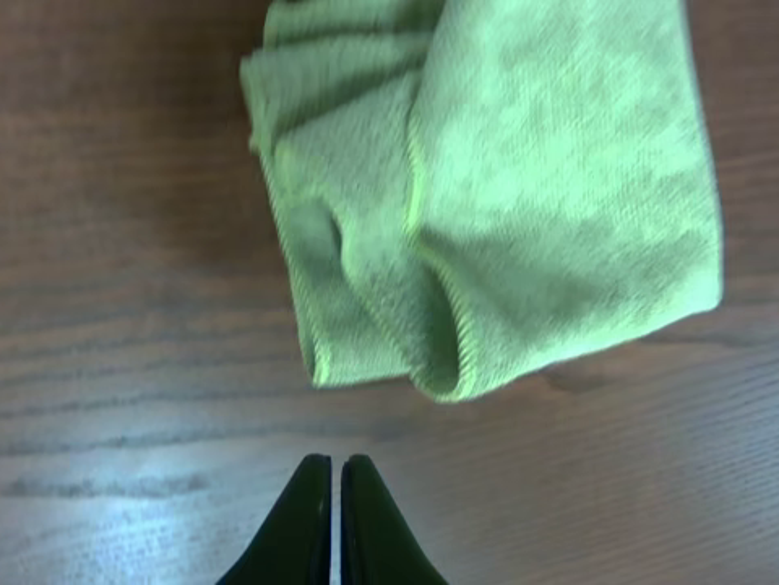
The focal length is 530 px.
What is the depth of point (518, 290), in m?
0.176
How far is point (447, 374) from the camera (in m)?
0.171
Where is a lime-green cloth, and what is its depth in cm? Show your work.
Pixel: (482, 138)
Edge pixels: (276, 215), (707, 150)
Size in the image = √((707 − 276)² + (215 − 150)²) = 436 px
Actual size ≈ 15.7 cm
Distance = focal length × actual size / size in the image = 530 × 15.7 / 436 = 19.1 cm
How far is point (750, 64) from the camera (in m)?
0.232
